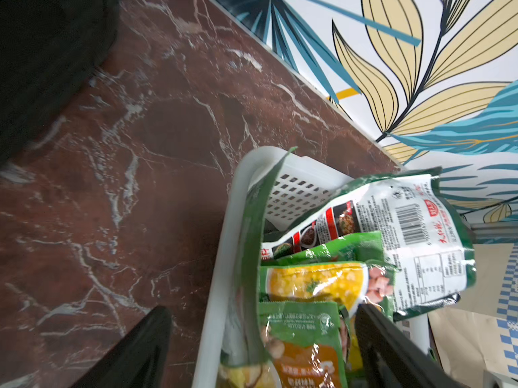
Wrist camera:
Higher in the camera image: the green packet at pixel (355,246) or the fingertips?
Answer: the green packet at pixel (355,246)
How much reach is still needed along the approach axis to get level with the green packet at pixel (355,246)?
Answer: 6.5 centimetres
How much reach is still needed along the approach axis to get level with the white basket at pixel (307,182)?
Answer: 10.6 centimetres
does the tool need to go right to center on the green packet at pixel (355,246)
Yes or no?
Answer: yes
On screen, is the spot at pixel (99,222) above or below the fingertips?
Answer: above
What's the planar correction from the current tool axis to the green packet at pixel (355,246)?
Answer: 6.8 centimetres right; 2.3 centimetres down
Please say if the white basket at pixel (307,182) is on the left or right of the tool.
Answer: right
